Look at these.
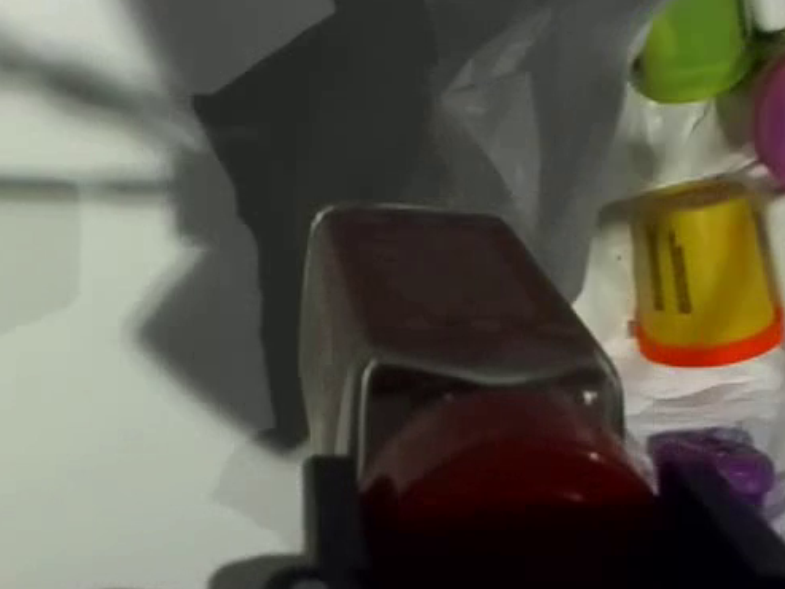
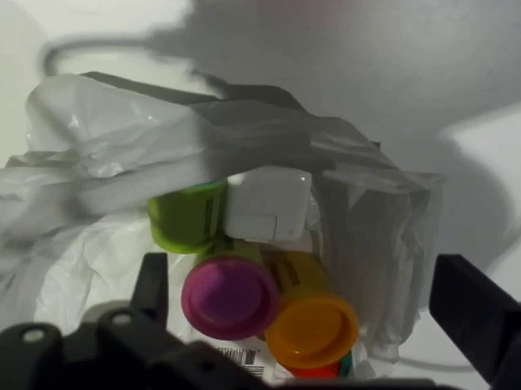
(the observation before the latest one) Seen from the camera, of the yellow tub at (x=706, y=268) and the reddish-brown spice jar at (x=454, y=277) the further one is the yellow tub.
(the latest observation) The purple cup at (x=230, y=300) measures 5.0 centimeters across.
